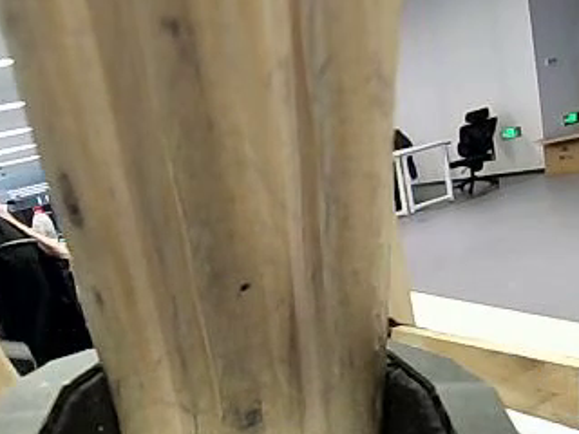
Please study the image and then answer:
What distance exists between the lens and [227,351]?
0.242 feet

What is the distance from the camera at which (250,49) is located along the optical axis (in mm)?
68

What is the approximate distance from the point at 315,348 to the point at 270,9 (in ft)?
0.14

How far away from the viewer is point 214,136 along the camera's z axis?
68 millimetres

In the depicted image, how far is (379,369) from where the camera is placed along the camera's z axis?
0.273 feet

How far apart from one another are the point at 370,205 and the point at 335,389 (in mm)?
27

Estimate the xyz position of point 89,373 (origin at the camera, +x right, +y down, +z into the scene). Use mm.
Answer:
(-30, 23, 78)

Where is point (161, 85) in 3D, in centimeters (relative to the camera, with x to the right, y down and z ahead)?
(-1.5, -1.5, 6.7)

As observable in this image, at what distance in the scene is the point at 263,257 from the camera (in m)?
0.07

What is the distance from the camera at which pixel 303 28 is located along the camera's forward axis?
7.0cm

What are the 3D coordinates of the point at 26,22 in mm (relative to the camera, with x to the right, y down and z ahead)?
(-30, -22, 65)

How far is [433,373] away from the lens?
80 millimetres

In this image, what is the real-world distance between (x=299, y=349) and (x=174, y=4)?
4.5 cm

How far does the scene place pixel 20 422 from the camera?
0.213 feet

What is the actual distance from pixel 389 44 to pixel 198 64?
25 mm

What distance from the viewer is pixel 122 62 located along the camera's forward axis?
0.216 ft

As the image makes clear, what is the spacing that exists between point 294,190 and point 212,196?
1.0 cm
